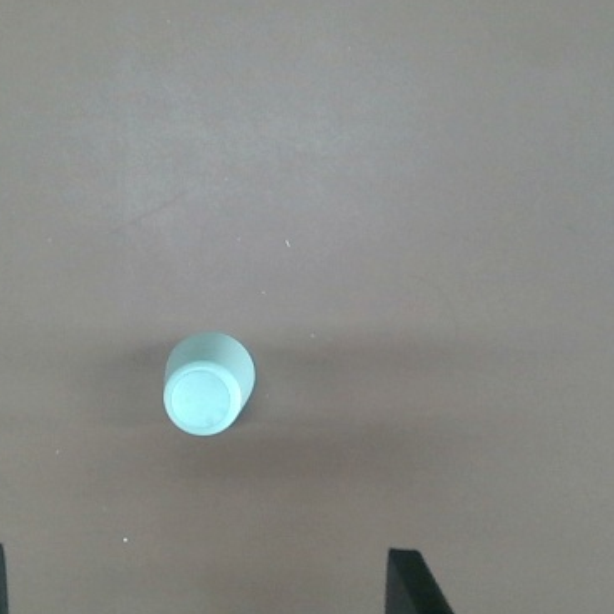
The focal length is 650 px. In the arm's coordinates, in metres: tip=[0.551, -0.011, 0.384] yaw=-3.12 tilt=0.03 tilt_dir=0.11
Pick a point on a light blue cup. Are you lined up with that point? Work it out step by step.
Light blue cup: pixel (211, 376)
Spot straight below the gripper: (240, 349)
Gap right in the image ≈ -0.019 m
Gap up in the image ≈ -0.009 m
Image right, in the arm's axes = (cos(yaw), sin(yaw)) = (cos(-3.12), sin(-3.12)) = (-1.000, -0.022)
Image up, in the arm's axes = (-sin(yaw), cos(yaw)) = (0.022, -1.000)
Move = gap right * image right + gap up * image up = -0.019 * (-1.000, -0.022) + (-0.009) * (0.022, -1.000) = (0.019, 0.009) m
Goal = tip + move = (0.551, -0.011) + (0.019, 0.009) = (0.570, -0.002) m
Length of the move = sqrt(0.019^2 + 0.009^2) = 0.021 m
Lined up (within 0.02 m)? 0.021 >= 0.02, so no
